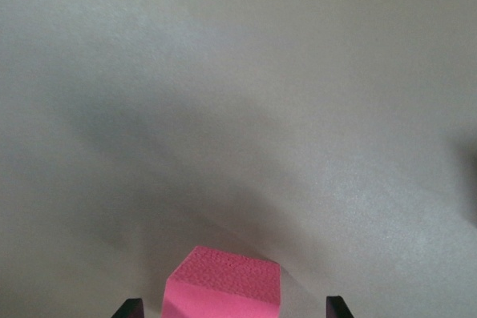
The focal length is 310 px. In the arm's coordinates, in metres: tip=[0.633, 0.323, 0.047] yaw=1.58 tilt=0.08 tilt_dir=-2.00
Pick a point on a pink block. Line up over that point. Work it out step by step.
Pink block: at (223, 296)
Spot straight below the gripper: (235, 300)
Offset right in the image ≈ -0.006 m
Offset up in the image ≈ 0.005 m
Image right, in the arm's axes = (cos(yaw), sin(yaw)) = (cos(1.58), sin(1.58)) = (-0.009, 1.000)
Image up, in the arm's axes = (-sin(yaw), cos(yaw)) = (-1.000, -0.009)
Move = offset right × image right + offset up × image up = -0.006 × (-0.009, 1.000) + 0.005 × (-1.000, -0.009) = (-0.005, -0.006) m
New position = tip + move = (0.633, 0.323) + (-0.005, -0.006) = (0.628, 0.317) m
Distance to move = √((-0.005)² + (-0.006)²) = 0.008 m
Lined up already (within 0.02 m)? 0.008 < 0.02, so yes
